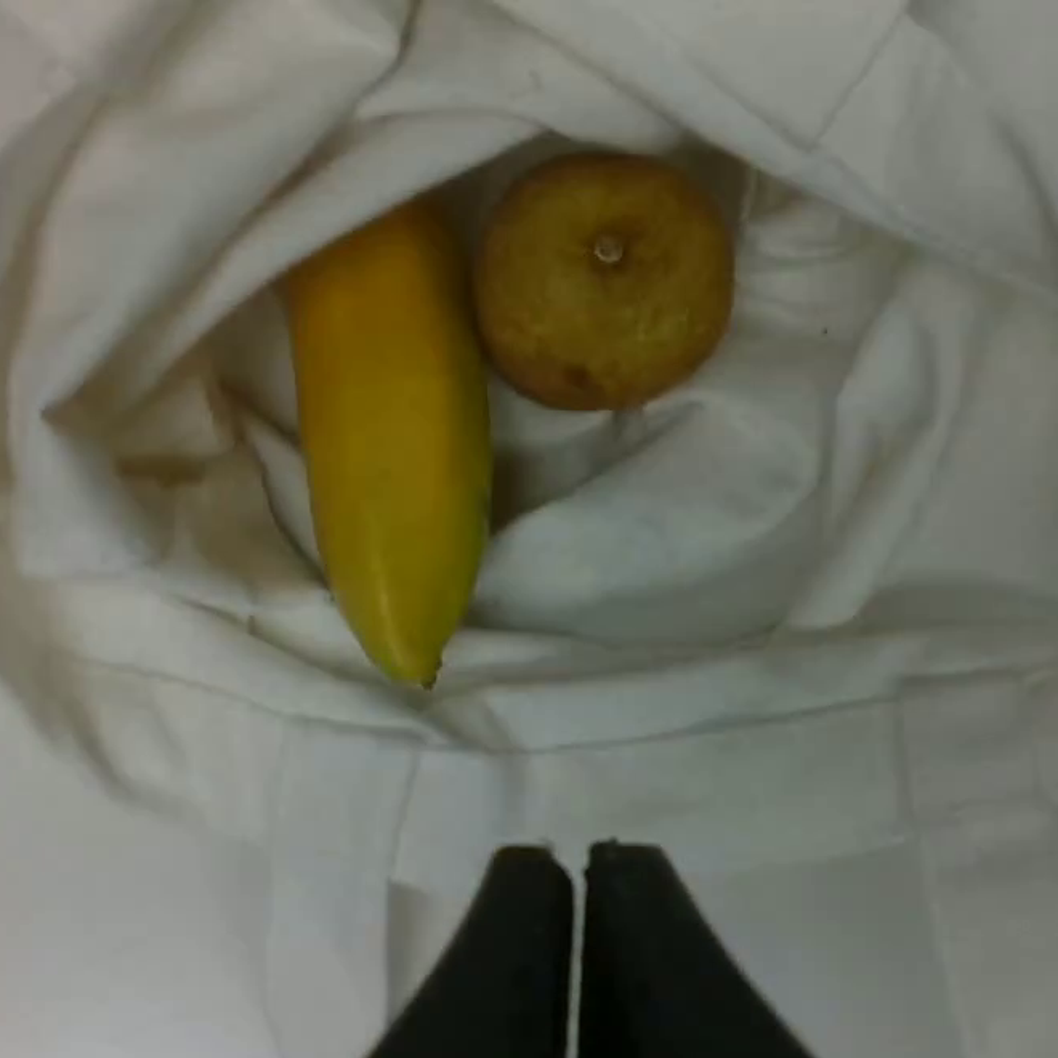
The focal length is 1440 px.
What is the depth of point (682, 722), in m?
0.274
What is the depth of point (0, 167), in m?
0.229
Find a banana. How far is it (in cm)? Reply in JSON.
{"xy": [391, 371], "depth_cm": 25.2}
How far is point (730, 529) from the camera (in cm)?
29.5
